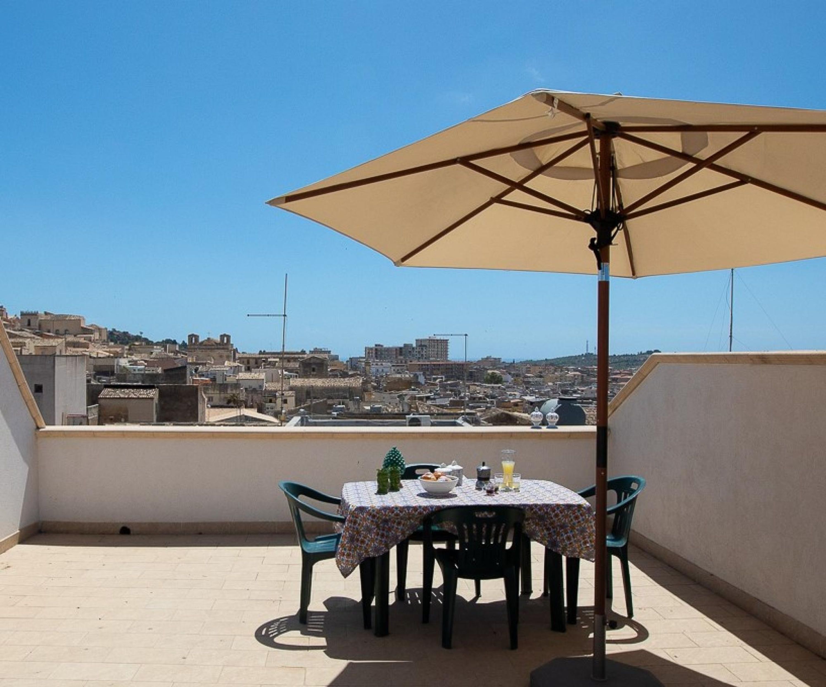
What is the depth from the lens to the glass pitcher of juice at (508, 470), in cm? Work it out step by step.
Edge pixels: (507, 449), (508, 490)
Physical size across the line of sight ≈ 24.8 cm
Apparent size = sqrt((508 - 507)^2 + (490 - 449)^2) = 41 px
Focal length ≈ 700 px
Distance from the camera = focal length * physical size / apparent size = 700 * 24.8 / 41 = 423.4 cm
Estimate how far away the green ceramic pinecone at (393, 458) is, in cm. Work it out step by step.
Edge pixels: (391, 447), (401, 474)
Physical size across the line of sight ≈ 17.6 cm
Apparent size = sqrt((401 - 391)^2 + (474 - 447)^2) = 29 px
Distance from the camera = focal length * physical size / apparent size = 700 * 17.6 / 29 = 424.8 cm
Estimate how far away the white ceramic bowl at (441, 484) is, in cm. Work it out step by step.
Edge pixels: (420, 483), (456, 487)
Physical size across the line of sight ≈ 20.7 cm
Apparent size = sqrt((456 - 420)^2 + (487 - 483)^2) = 36 px
Distance from the camera = focal length * physical size / apparent size = 700 * 20.7 / 36 = 402.5 cm
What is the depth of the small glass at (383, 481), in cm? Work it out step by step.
Edge pixels: (382, 467), (382, 495)
Physical size across the line of sight ≈ 15.6 cm
Apparent size = 495 - 467 = 28 px
Distance from the camera = focal length * physical size / apparent size = 700 * 15.6 / 28 = 390.0 cm
